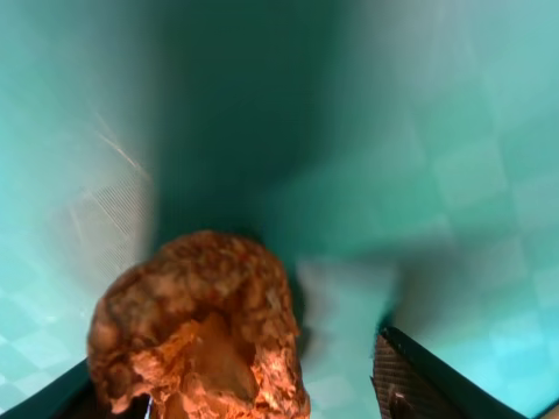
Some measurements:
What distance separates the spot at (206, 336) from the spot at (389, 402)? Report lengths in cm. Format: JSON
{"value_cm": 4.7}
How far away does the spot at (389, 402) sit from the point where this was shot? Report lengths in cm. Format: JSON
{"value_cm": 8.7}
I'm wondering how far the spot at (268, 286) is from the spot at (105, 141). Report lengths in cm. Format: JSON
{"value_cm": 4.3}
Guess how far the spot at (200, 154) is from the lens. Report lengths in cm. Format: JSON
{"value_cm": 7.4}
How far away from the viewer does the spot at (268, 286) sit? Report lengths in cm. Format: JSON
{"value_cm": 7.5}
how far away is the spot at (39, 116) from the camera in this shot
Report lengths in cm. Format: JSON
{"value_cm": 7.0}
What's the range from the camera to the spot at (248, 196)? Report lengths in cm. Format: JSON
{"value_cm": 7.9}
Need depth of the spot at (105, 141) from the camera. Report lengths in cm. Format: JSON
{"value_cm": 7.3}
